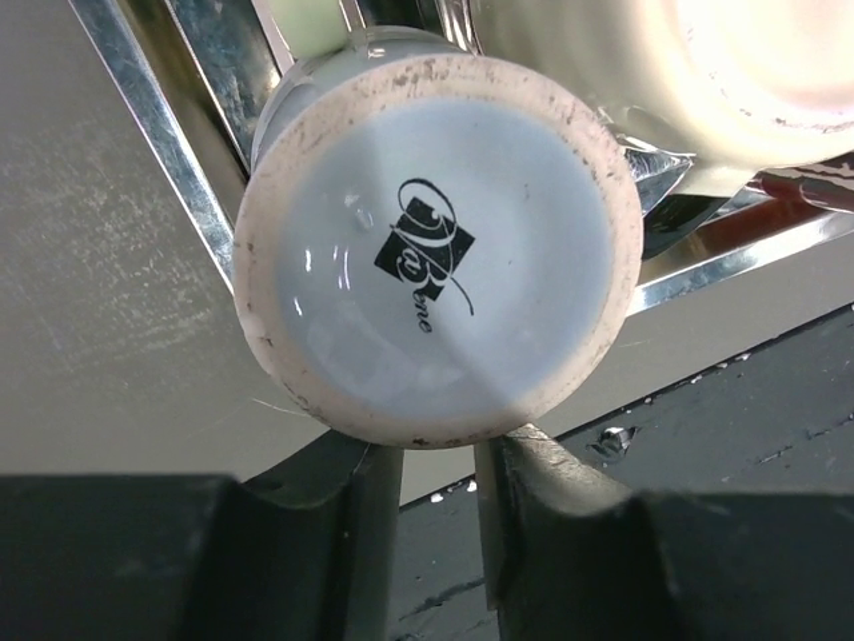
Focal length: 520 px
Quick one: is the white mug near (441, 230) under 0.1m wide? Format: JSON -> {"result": true}
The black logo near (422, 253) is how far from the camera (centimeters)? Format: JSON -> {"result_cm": 8.0}
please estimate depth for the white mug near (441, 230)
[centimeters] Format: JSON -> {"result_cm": 7.9}
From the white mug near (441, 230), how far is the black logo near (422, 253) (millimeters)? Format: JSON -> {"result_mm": 4}
